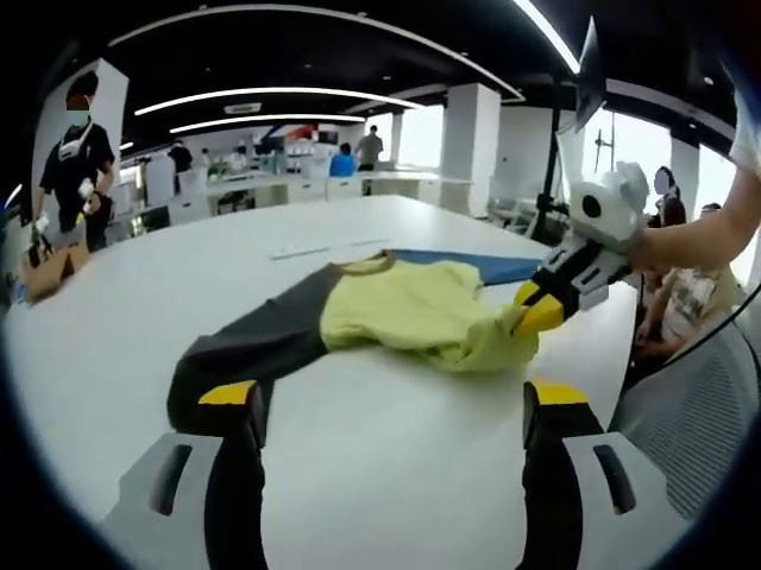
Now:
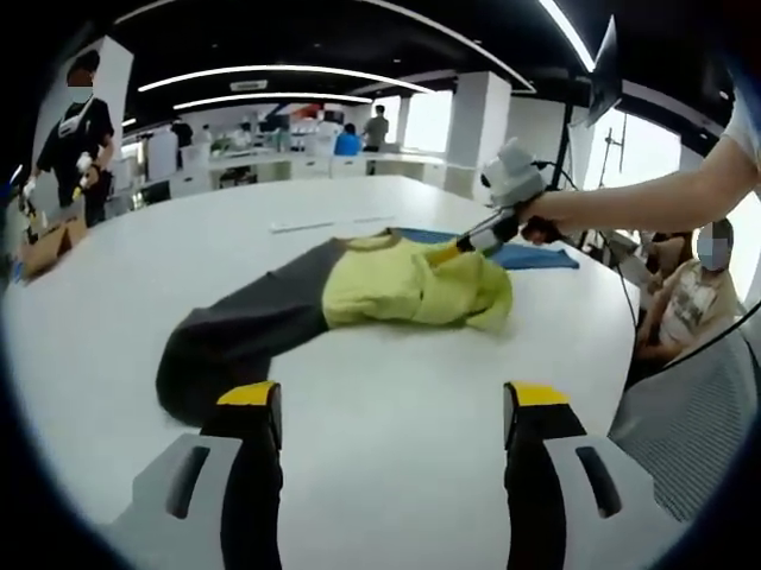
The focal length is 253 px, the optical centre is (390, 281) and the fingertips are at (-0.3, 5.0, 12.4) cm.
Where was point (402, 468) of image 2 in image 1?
[398, 480]
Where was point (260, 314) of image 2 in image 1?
[263, 340]
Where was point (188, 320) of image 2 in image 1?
[194, 347]
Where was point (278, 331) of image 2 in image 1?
[280, 356]
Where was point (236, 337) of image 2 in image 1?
[240, 363]
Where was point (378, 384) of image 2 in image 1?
[375, 402]
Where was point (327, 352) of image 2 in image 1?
[327, 374]
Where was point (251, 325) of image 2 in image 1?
[254, 351]
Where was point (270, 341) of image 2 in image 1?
[273, 365]
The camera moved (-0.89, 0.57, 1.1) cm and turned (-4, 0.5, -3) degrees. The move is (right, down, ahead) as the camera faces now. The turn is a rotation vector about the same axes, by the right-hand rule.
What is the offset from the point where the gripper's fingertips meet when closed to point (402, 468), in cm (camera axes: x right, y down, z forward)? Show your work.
Match in image 1: (398, 480)
Lens distortion: too large to triangulate
Estimated depth ~ 13.4 cm
Right of the camera ~ 0.8 cm
Down from the camera ~ 12.4 cm
From the fingertips = (right, down, depth) - fingertips = (0.8, 12.4, 13.4) - (-0.3, 5.0, 12.4) = (1.1, 7.4, 1.0) cm
Would closing now pinch that exact spot? no
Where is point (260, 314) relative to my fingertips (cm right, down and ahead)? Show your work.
Match in image 1: (263, 340)
Lens distortion: too large to triangulate
Estimated depth ~ 22.9 cm
Right of the camera ~ -13.0 cm
Down from the camera ~ 3.3 cm
From the fingertips = (right, down, depth) - fingertips = (-13.0, 3.3, 22.9) - (-0.3, 5.0, 12.4) = (-12.7, -1.7, 10.5) cm
Would closing now pinch that exact spot? no
